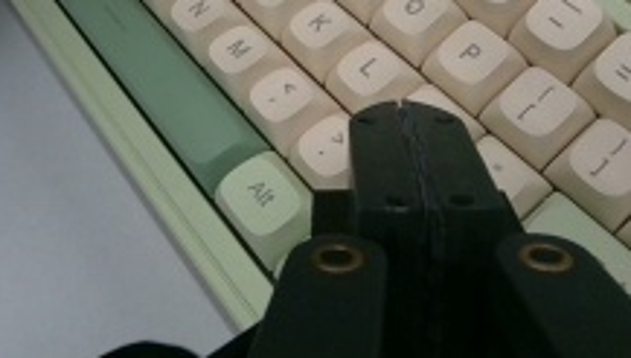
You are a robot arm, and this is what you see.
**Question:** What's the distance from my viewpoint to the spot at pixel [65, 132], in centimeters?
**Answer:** About 19 cm from the camera.

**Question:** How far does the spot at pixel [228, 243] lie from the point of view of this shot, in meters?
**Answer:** It's roughly 0.14 m from the lens.

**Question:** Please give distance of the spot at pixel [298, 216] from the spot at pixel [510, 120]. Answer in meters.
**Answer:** Roughly 0.05 m.

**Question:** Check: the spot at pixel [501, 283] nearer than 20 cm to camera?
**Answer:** Yes

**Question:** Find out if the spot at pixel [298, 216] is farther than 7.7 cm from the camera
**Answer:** Yes

